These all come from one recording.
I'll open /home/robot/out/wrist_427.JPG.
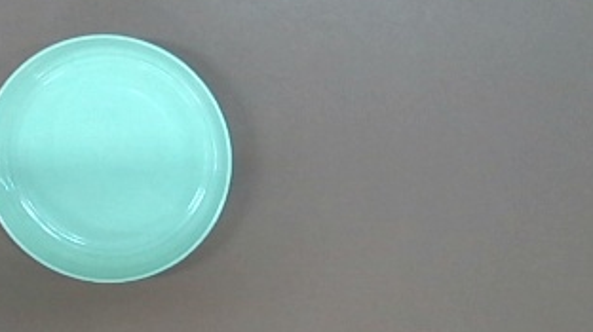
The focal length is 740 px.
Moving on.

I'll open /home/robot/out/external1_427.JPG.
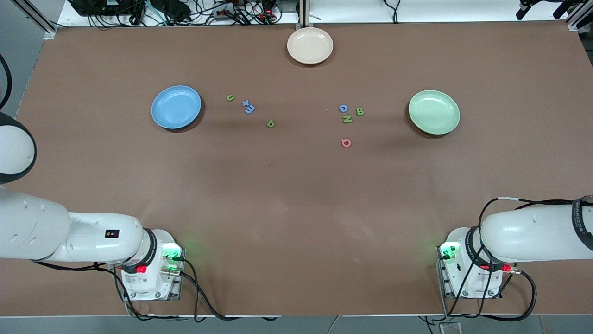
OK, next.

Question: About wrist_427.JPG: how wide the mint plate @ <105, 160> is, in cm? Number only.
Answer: 19.8

